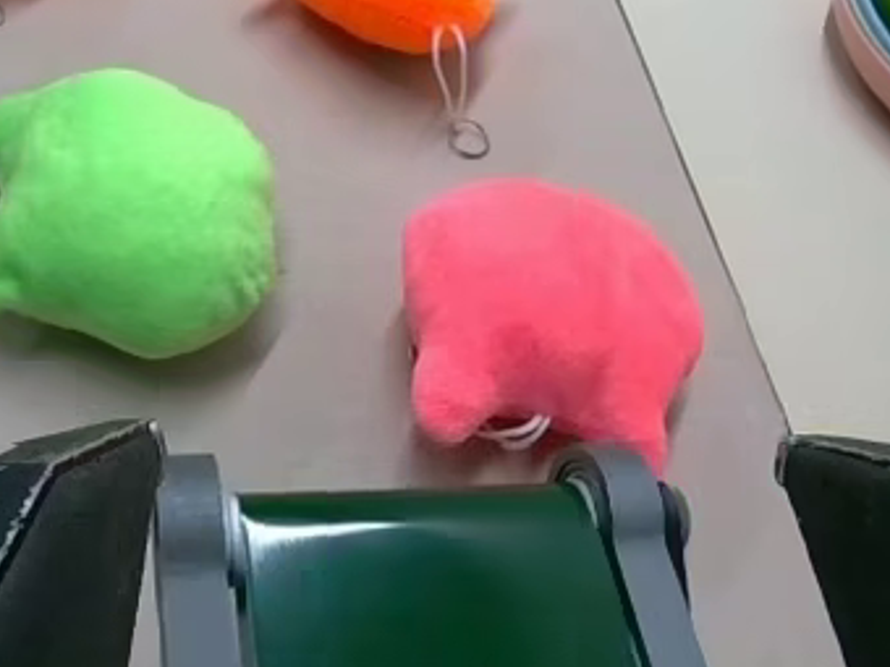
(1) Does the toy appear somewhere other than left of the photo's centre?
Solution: no
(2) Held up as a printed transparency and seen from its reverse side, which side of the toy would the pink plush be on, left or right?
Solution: left
